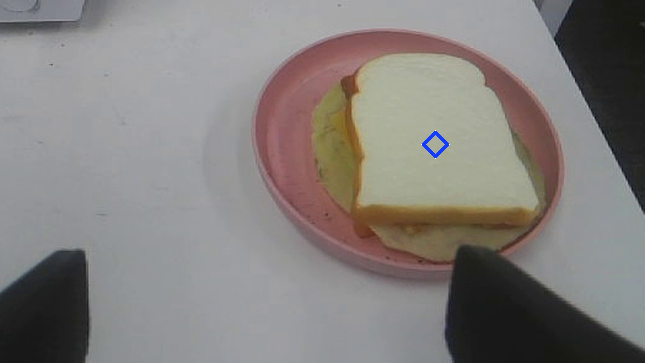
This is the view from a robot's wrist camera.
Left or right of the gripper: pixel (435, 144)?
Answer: right
